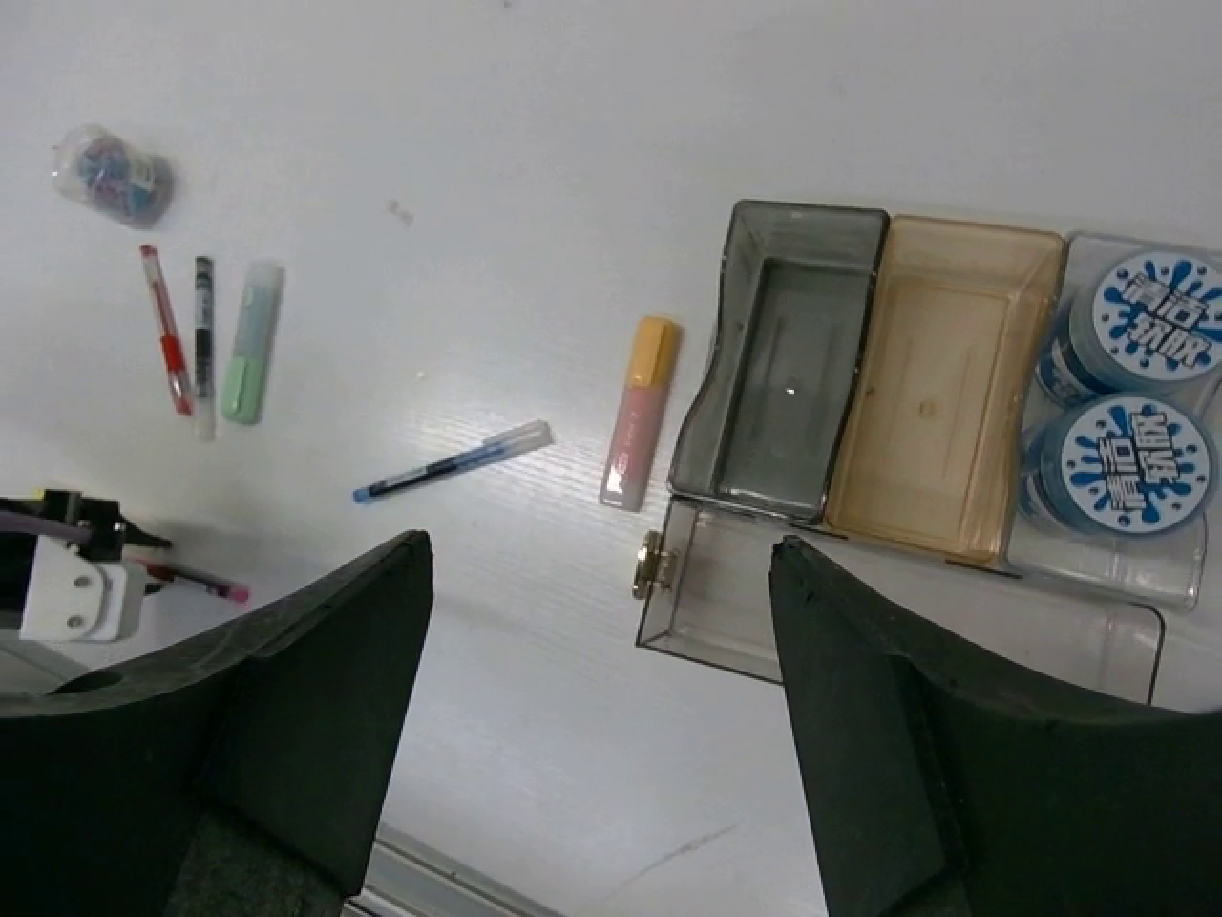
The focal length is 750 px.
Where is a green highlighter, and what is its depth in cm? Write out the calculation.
Position in the image: (251, 341)
Endpoints: (238, 422), (265, 262)
Span in the image = sqrt((265 - 238)^2 + (422 - 262)^2) = 162 px
Real span: about 12.2 cm
Distance from the camera = focal length * real span / span in the image = 750 * 12.2 / 162 = 56.5 cm
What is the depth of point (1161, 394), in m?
0.326
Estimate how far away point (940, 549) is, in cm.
40.1
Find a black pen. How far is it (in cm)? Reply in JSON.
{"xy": [203, 316], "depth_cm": 56.0}
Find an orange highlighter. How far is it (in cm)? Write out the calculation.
Position in the image: (640, 411)
Endpoints: (618, 506), (663, 318)
Span in the image = sqrt((663 - 618)^2 + (506 - 318)^2) = 193 px
Real span: about 11.5 cm
Distance from the camera = focal length * real span / span in the image = 750 * 11.5 / 193 = 44.7 cm
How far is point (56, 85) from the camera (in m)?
0.645
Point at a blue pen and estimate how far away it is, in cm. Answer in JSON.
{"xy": [453, 465], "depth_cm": 48.3}
